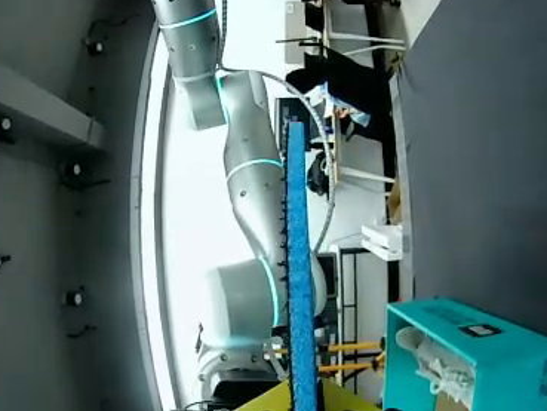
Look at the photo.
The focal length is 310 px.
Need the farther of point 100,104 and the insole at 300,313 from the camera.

Point 100,104.

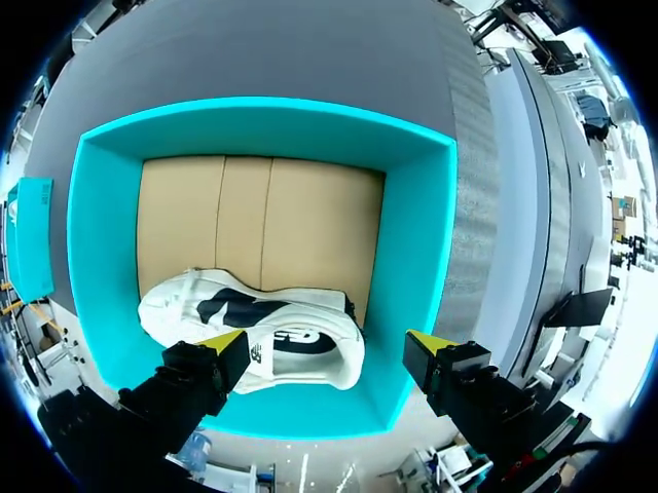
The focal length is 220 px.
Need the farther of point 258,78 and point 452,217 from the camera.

Point 258,78.

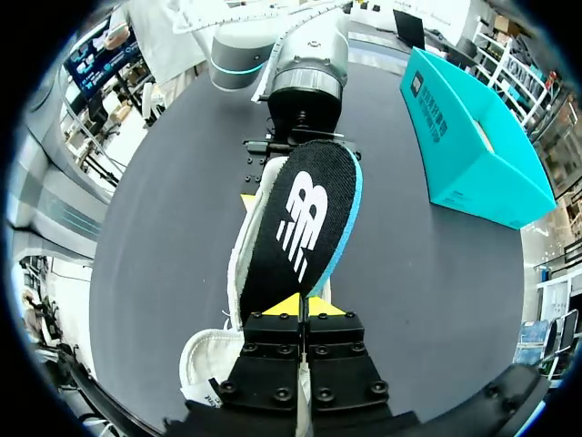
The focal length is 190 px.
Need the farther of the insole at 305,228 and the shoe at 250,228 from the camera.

The shoe.

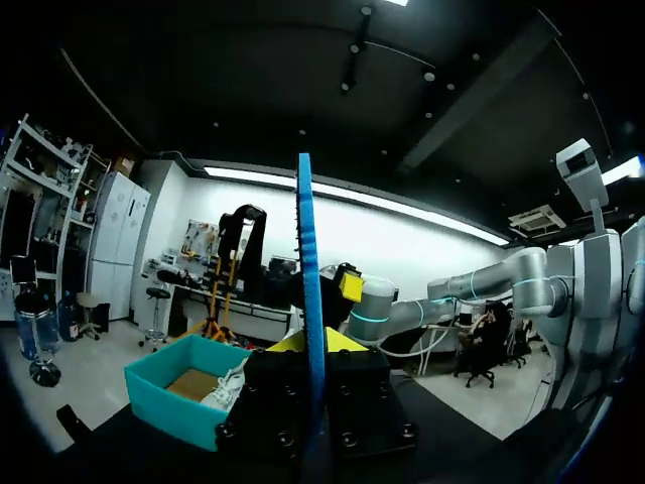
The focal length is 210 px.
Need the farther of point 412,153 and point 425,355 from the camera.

Point 425,355.

